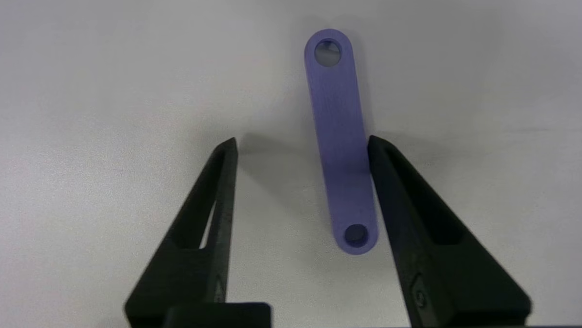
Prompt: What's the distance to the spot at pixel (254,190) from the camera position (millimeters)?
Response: 131 mm.

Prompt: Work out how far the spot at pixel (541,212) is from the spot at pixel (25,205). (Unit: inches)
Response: 8.7 in.

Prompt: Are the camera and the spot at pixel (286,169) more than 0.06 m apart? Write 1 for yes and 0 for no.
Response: 1

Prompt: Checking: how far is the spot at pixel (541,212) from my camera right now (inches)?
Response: 5.2 in.

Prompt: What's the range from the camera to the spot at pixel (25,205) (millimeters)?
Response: 133 mm.

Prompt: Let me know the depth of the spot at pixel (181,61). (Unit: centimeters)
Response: 12.3 cm.

